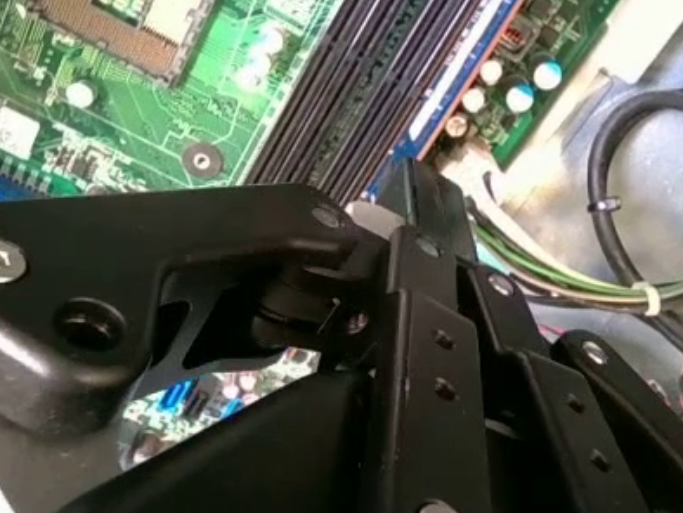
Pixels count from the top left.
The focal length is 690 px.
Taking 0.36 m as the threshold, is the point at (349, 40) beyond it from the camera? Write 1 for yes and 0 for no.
0

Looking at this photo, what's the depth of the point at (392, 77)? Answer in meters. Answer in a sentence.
It's roughly 0.192 m from the lens.

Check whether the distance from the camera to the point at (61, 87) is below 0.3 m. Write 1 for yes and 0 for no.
1

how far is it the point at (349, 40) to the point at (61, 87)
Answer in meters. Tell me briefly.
0.084 m or so.

